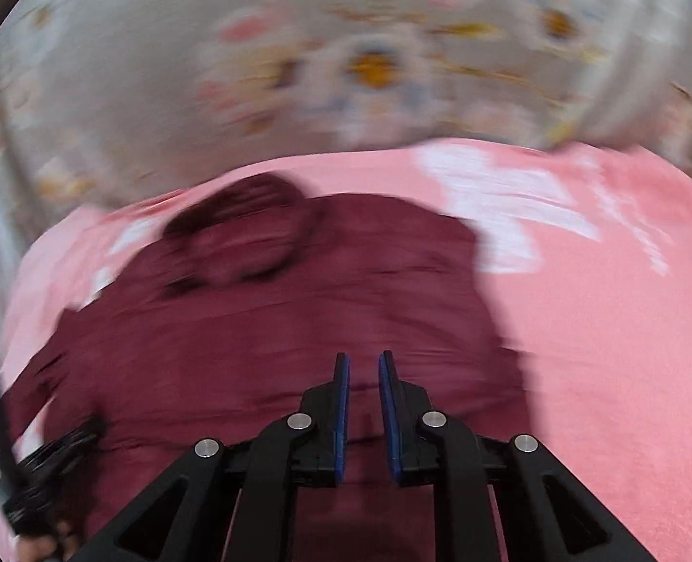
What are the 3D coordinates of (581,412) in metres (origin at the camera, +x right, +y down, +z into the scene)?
(0.174, 0.097, 0.156)

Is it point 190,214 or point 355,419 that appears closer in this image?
point 355,419

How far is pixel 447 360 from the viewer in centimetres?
19.3

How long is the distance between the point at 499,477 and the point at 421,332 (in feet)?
0.509

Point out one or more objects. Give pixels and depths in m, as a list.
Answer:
- jacket [261, 341]: 0.239 m
- pink blanket [600, 351]: 0.182 m

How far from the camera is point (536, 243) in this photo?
0.275 m

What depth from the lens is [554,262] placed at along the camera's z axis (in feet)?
0.835

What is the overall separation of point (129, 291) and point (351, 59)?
17.38 inches

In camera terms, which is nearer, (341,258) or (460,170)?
(341,258)

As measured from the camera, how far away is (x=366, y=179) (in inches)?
15.99

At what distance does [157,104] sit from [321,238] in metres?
0.363

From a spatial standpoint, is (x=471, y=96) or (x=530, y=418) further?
(x=471, y=96)

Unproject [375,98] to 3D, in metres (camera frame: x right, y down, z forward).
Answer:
(0.040, -0.273, 0.387)

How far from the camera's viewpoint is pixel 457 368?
18.7 centimetres

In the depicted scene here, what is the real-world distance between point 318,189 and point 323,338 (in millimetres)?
242

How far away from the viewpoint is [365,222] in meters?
0.304

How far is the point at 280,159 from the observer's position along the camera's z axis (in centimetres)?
47.4

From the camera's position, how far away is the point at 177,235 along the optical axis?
360 millimetres
